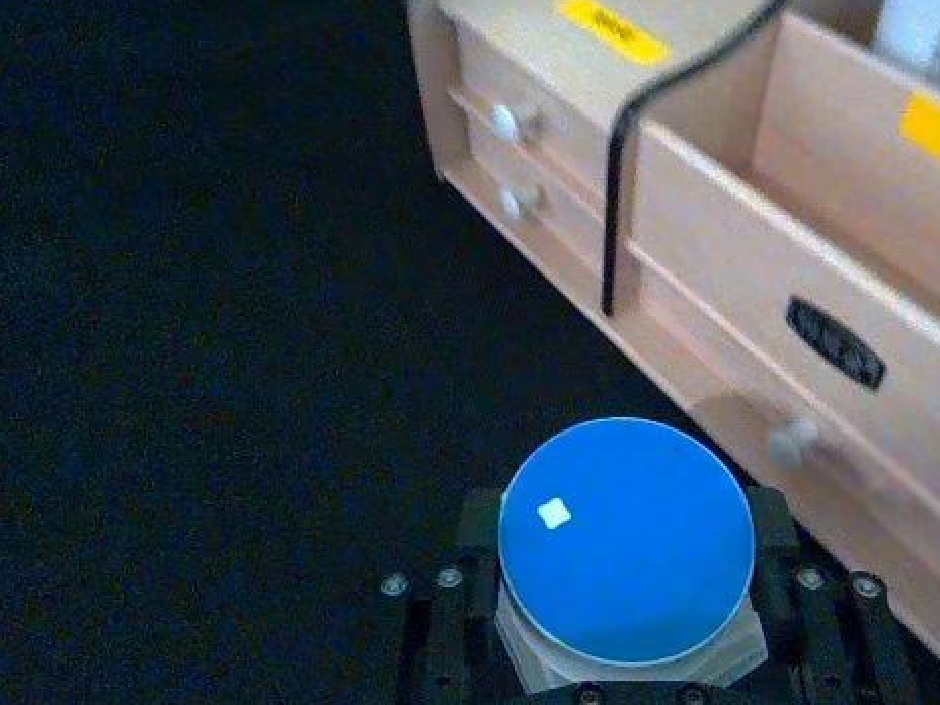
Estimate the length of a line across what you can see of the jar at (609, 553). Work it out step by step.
Real size ≈ 4.7 cm
Endpoints: (500, 558), (755, 547)
Apparent size = √((755 - 500)² + (558 - 547)²) = 255 px
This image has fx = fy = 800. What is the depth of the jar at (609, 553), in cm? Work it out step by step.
Distance from the camera = focal length · real size / apparent size = 800 · 4.7 / 255 = 14.7 cm
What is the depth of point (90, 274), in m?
0.308
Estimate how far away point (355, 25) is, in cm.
43.5
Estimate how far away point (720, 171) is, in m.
0.214
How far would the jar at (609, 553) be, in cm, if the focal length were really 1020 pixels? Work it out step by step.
Distance from the camera = focal length · real size / apparent size = 1020 · 4.7 / 255 = 18.8 cm
